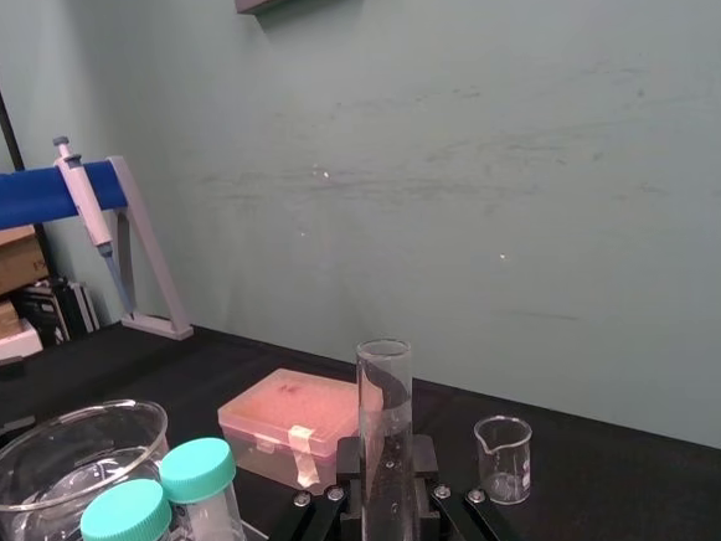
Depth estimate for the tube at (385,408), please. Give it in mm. Approx. 153 mm.
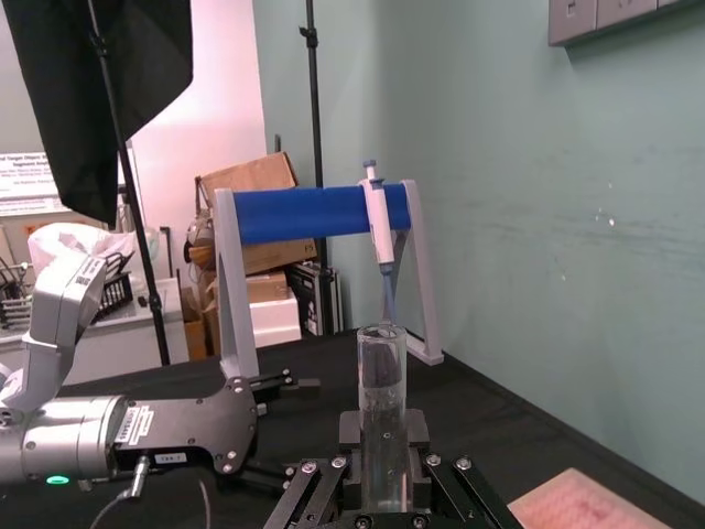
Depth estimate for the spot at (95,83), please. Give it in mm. Approx. 1007 mm.
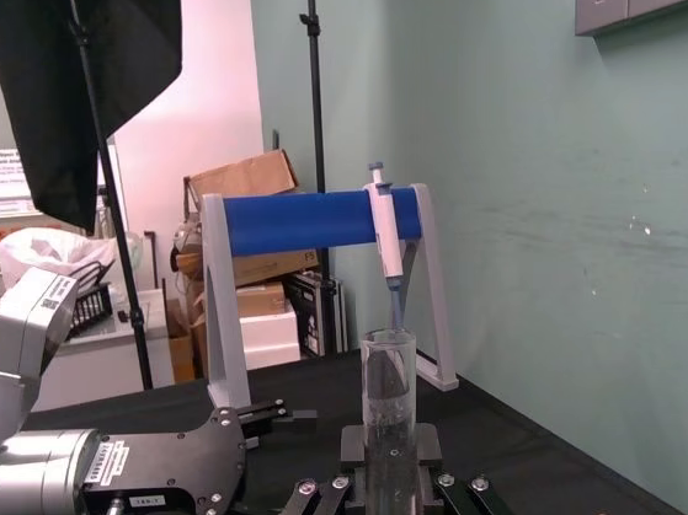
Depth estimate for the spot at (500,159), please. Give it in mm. Approx. 968 mm.
